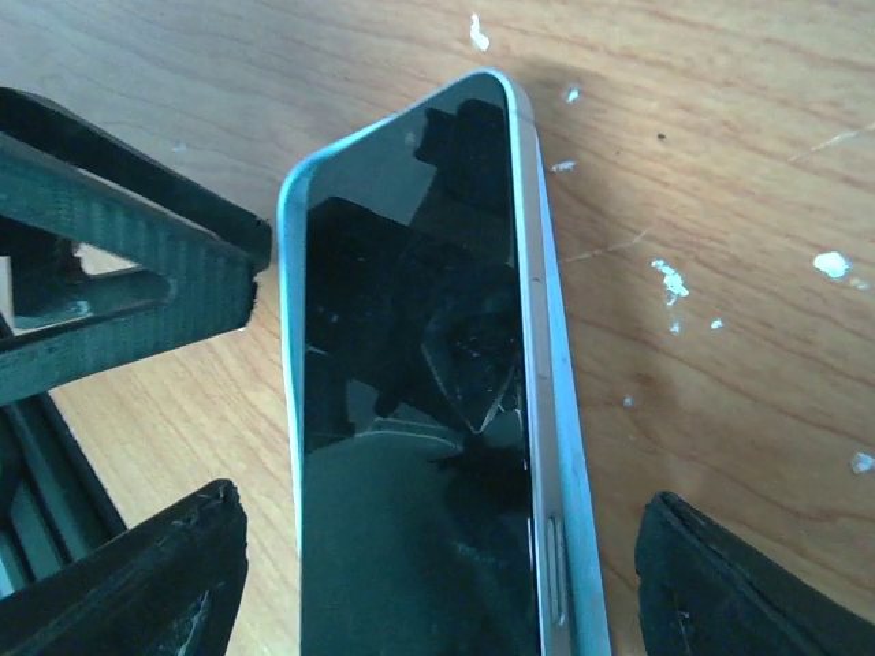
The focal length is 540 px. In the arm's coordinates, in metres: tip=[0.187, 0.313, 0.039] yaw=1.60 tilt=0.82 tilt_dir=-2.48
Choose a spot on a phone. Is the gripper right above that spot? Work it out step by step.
Phone: at (439, 470)
Spot straight below the gripper: (463, 502)
Gap right in the picture: about -0.006 m
Gap up in the picture: about 0.005 m
Picture right, in the arm's axes = (cos(yaw), sin(yaw)) = (cos(1.60), sin(1.60)) = (-0.029, 1.000)
Picture up, in the arm's axes = (-sin(yaw), cos(yaw)) = (-1.000, -0.029)
Move = gap right * picture right + gap up * picture up = -0.006 * (-0.029, 1.000) + 0.005 * (-1.000, -0.029) = (-0.005, -0.006) m
Goal = tip + move = (0.187, 0.313) + (-0.005, -0.006) = (0.182, 0.307) m
Distance to move = sqrt((-0.005)^2 + (-0.006)^2) = 0.008 m
Lined up (within 0.02 m)? 0.008 < 0.02, so yes
